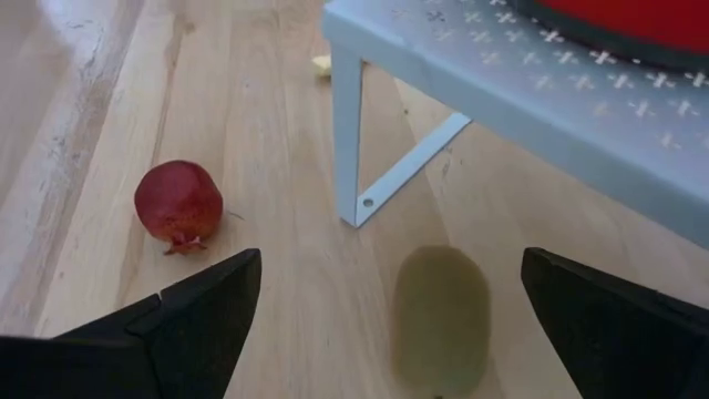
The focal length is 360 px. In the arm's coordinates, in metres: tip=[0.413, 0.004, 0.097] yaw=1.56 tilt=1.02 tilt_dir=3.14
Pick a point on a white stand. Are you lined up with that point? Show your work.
White stand: at (465, 77)
Where the gripper would land if lowered vertically: (378, 351)
Offset right in the image ≈ 0.021 m
Offset up in the image ≈ 0.036 m
Image right, in the arm's axes = (cos(yaw), sin(yaw)) = (cos(1.56), sin(1.56)) = (0.011, 1.000)
Image up, in the arm's axes = (-sin(yaw), cos(yaw)) = (-1.000, 0.011)
Move = offset right × image right + offset up × image up = 0.021 × (0.011, 1.000) + 0.036 × (-1.000, 0.011) = (-0.036, 0.021) m
New position = tip + move = (0.413, 0.004) + (-0.036, 0.021) = (0.377, 0.025) m
Length of the move = √((-0.036)² + 0.021²) = 0.042 m
Lined up (within 0.02 m)? 0.042 ≥ 0.02, so no
